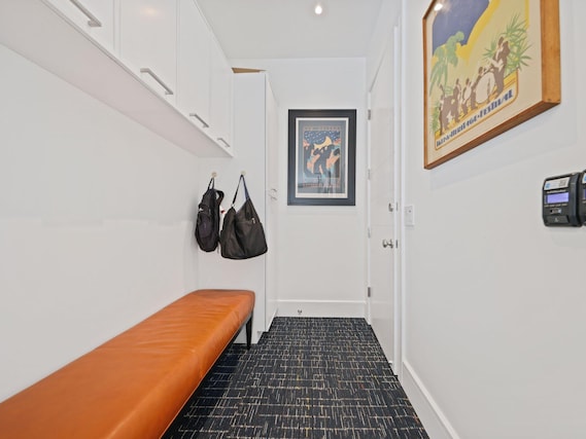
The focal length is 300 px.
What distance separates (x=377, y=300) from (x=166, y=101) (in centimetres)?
202

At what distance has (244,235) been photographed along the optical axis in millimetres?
2190

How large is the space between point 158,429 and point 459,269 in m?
1.17

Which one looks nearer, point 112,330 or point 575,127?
point 575,127

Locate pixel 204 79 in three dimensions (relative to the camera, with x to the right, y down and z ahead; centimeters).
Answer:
(-54, -86, 186)

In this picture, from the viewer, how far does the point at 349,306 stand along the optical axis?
2.95m

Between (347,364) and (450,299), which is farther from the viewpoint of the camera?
(347,364)

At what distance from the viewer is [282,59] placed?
3.07 m

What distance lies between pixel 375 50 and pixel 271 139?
117 centimetres

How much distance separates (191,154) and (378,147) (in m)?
1.47

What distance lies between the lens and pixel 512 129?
2.66ft

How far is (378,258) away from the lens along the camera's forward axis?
2.39 m

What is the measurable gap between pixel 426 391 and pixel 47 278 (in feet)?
5.47

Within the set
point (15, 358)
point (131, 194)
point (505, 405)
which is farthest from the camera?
point (131, 194)

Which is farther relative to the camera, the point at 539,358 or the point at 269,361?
the point at 269,361

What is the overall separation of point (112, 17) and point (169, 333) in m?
1.30

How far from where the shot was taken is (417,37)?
1.53 metres

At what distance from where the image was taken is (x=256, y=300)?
237 centimetres

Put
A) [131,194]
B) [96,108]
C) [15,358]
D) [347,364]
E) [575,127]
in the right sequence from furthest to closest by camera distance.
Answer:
[347,364] → [131,194] → [96,108] → [15,358] → [575,127]

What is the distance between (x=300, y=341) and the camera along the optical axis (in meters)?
2.39

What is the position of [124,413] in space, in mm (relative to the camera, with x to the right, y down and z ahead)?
(-477, 552, 869)

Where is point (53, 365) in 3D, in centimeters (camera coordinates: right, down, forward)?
(-90, 55, 116)

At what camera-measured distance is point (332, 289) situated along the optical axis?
9.80 ft
